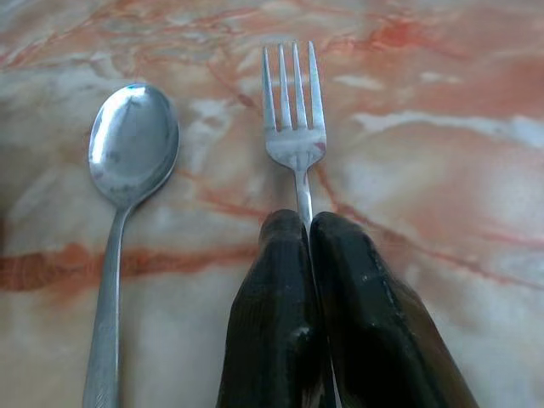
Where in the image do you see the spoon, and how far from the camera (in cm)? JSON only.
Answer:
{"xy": [127, 171], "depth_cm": 13.6}

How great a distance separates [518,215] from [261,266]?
89 mm

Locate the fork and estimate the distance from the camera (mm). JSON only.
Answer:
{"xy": [296, 146], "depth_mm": 136}

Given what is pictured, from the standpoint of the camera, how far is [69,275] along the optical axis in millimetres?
119

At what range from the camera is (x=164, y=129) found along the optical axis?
0.477 feet

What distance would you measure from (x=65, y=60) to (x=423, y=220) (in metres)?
0.23

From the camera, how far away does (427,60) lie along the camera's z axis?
162 mm

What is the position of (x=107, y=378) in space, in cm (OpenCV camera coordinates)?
(-4.6, 4.9, 9.6)

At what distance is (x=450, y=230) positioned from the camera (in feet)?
0.36

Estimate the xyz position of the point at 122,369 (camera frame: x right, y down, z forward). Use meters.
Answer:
(-0.043, 0.048, 0.098)

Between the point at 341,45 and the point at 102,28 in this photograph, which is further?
the point at 102,28

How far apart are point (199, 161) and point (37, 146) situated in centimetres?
8.7

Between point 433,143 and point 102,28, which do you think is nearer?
point 433,143

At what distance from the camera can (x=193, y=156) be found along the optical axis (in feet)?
0.47

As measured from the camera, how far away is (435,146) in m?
0.13

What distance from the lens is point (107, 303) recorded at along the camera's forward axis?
0.361ft

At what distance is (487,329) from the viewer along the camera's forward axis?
0.299 ft

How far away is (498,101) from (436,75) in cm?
2.9

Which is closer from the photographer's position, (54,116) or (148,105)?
(148,105)
